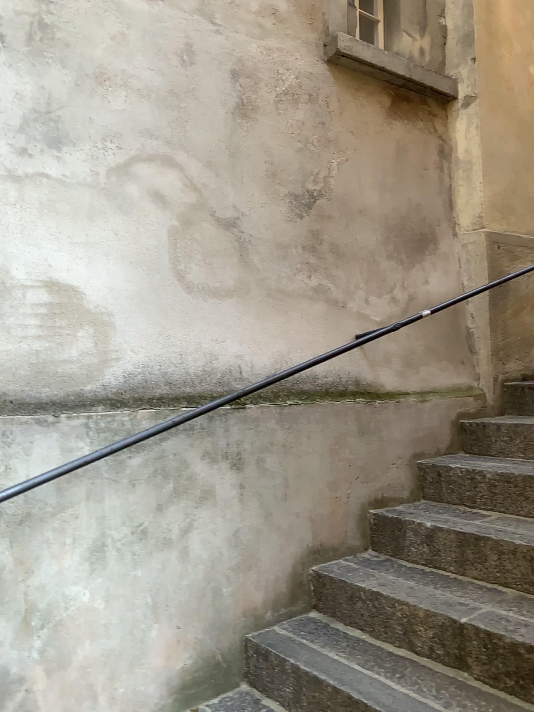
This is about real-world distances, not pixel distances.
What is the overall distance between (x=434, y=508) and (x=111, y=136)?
6.03 ft

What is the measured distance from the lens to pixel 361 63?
282 centimetres

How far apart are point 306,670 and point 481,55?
3.12 m

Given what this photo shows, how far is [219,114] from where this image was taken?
2.37m

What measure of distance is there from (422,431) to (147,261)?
141cm

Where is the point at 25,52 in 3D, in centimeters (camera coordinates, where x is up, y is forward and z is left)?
(99, 195, 80)

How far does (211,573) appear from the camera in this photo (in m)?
1.98

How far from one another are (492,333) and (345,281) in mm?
838

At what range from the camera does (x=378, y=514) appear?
231cm

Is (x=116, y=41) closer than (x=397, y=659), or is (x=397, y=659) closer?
(x=397, y=659)

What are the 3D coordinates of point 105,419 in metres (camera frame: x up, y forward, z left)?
(-0.21, 1.86, 0.51)

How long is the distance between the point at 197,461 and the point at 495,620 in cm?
102

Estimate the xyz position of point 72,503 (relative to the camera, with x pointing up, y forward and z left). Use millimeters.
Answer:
(-443, 1759, 580)

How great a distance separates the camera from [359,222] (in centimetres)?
272

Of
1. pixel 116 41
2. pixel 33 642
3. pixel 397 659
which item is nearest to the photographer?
pixel 33 642

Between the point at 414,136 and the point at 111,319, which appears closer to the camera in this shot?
the point at 111,319

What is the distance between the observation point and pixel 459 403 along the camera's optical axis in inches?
110

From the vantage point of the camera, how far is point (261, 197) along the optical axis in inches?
96.1

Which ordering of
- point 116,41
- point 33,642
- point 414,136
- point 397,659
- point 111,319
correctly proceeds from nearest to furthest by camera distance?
point 33,642, point 397,659, point 111,319, point 116,41, point 414,136

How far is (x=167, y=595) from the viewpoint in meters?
1.88

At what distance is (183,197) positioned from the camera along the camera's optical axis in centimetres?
223

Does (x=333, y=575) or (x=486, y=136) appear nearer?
(x=333, y=575)

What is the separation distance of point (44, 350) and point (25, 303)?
0.52 ft
